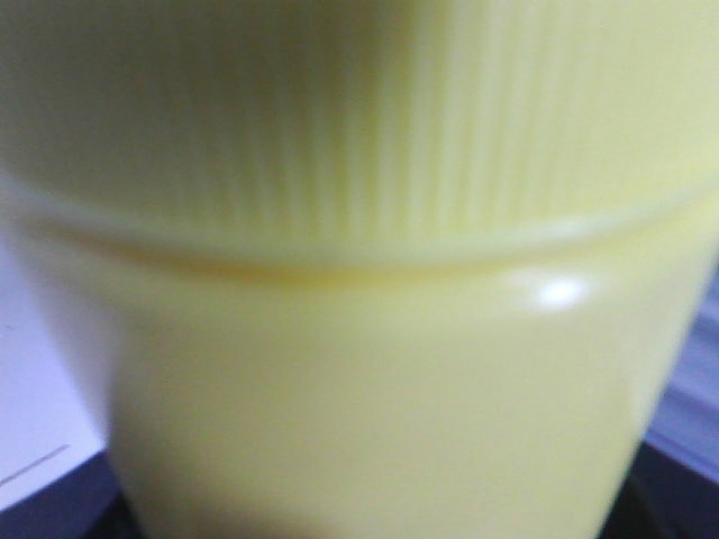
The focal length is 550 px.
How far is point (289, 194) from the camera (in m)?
0.077
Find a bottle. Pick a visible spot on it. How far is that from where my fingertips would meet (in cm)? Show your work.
Where the fingertips would meet: pixel (370, 408), depth ≈ 11.7 cm
Bottle: pixel (380, 253), depth ≈ 7.8 cm
Ahead = object depth - fingertip depth = 7.8 - 11.7 = -3.9 cm
Right of the fingertips ≈ 0.0 cm
Down from the fingertips ≈ -3.2 cm
Straight-line distance = sqrt(ahead^2 + right^2 + down^2) = sqrt((-3.9)^2 + 0.0^2 + (-3.2)^2) = 5.0 cm
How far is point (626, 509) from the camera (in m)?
0.065
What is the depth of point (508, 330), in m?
0.079
